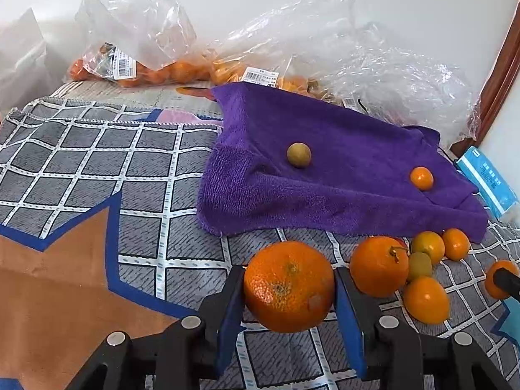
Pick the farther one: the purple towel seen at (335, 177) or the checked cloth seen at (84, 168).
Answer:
purple towel
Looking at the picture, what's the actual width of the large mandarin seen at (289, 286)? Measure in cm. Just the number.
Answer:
3.7
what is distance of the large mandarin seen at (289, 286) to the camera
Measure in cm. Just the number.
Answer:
9.4
